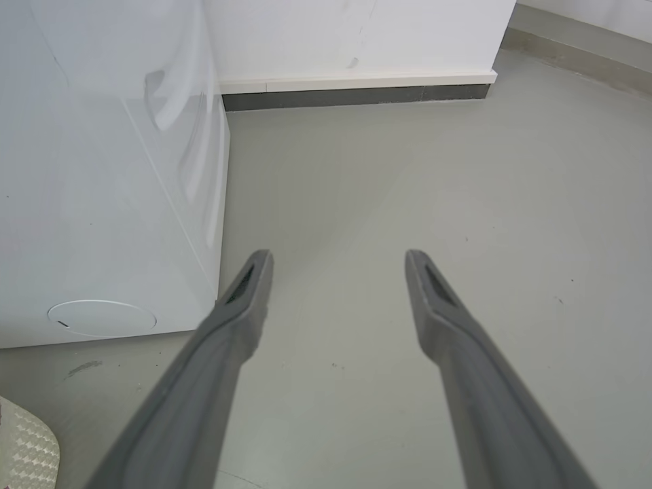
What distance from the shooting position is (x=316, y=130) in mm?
804

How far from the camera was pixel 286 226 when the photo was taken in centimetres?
62.3

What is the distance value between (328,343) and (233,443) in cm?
17.2

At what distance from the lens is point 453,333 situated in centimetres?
8.0

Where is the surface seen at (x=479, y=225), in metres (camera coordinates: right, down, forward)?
(0.290, -0.036, 0.622)

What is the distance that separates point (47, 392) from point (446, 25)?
1002 millimetres

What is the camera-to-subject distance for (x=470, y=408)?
0.220ft

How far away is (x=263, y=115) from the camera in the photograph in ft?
2.77

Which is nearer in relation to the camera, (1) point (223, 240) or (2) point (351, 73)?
(1) point (223, 240)

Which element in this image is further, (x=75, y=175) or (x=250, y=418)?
(x=250, y=418)

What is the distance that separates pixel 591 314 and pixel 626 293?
0.289ft

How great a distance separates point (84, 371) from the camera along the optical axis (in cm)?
45.5

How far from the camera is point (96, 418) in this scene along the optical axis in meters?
0.42

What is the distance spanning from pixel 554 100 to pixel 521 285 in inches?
26.45

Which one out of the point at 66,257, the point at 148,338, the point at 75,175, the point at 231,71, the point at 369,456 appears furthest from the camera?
the point at 231,71

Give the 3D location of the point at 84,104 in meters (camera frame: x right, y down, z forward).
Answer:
(-0.147, -0.085, 0.202)

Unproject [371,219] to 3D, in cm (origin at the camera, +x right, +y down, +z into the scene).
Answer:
(8.6, -4.9, 63.2)

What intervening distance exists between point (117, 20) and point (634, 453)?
72.3 centimetres

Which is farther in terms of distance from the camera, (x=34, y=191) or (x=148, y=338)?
(x=148, y=338)

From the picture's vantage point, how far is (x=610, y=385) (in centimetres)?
44.9

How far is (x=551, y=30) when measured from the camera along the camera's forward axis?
1084 millimetres

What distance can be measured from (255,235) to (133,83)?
357 mm

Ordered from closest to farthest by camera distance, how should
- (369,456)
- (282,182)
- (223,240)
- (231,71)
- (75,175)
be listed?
1. (75,175)
2. (369,456)
3. (223,240)
4. (282,182)
5. (231,71)
